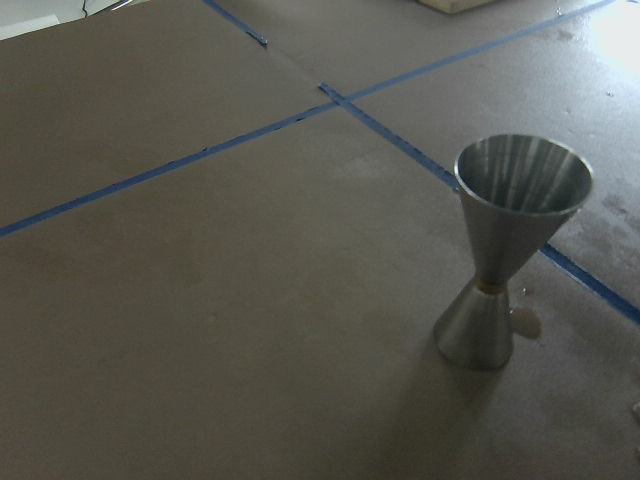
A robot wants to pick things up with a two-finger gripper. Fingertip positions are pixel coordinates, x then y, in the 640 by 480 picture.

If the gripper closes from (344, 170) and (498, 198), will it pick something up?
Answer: No

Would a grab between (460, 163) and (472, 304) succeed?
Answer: Yes

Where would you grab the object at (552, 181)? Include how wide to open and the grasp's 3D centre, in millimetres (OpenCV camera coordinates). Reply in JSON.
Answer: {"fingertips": [[422, 204], [600, 249]], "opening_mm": 70, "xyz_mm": [76, -7, 190]}

